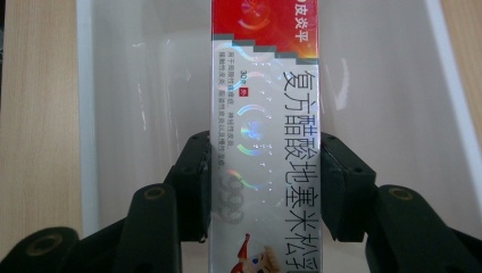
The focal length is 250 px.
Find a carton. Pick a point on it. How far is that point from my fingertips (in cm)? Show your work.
Where the fingertips would meet: at (260, 150), depth ≈ 11.2 cm
Carton: at (264, 114), depth ≈ 8.8 cm
Forward = object depth − fingertip depth = 8.8 − 11.2 = -2.4 cm
Right of the fingertips ≈ 0.0 cm
Down from the fingertips ≈ -1.4 cm
Straight-line distance = √(forward² + right² + down²) = √((-2.4)² + 0.0² + (-1.4)²) = 2.8 cm
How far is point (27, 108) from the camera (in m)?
0.23
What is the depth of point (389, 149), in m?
0.25
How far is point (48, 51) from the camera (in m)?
0.24
